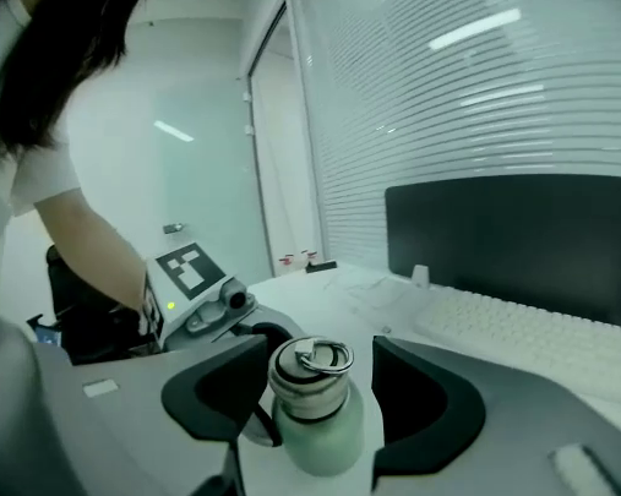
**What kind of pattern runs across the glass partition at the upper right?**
Horizontal stripes

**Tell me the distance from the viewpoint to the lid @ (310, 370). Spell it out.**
ten centimetres

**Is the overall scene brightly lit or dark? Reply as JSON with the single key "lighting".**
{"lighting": "brightly lit"}

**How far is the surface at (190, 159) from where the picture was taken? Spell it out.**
one hundred twenty-three centimetres

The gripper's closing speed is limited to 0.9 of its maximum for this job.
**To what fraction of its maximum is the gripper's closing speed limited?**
The closing speed is limited to 0.9 of its maximum.

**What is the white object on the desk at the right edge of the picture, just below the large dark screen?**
It is a white computer keyboard.

